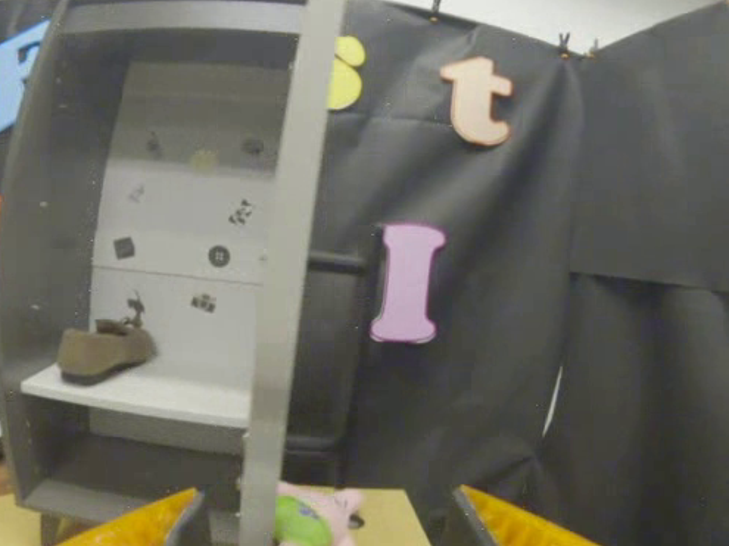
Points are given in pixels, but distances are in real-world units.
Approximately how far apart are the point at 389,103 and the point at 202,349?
2.512 ft

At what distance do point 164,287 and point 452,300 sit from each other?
2.151 ft

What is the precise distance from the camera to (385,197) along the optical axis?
1089mm

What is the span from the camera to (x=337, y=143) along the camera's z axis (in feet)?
3.50

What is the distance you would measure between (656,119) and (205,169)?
103.4 cm

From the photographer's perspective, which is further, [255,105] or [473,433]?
[473,433]

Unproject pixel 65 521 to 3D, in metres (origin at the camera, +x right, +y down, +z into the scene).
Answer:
(-0.498, 0.466, 0.589)

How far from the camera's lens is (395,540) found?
29.53 inches

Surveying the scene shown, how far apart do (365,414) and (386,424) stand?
62 mm

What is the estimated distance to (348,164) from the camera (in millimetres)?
1072

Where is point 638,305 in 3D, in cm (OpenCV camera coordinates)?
(65.9, 6.9, 102.7)

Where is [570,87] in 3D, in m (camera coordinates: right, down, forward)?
(0.587, -0.615, 1.192)

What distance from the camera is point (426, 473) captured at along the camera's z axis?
3.771ft

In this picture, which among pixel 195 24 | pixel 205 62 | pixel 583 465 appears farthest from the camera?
pixel 583 465

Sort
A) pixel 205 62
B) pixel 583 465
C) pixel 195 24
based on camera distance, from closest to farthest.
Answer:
1. pixel 195 24
2. pixel 205 62
3. pixel 583 465

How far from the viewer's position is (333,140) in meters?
1.07

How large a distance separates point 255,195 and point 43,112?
0.40m

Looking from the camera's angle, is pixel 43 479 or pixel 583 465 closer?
pixel 43 479

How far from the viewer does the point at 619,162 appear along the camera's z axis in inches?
42.33

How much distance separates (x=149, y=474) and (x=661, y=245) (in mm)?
1158

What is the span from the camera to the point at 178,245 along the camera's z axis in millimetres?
798

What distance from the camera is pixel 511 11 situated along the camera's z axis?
115.2cm

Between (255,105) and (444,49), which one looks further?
(444,49)
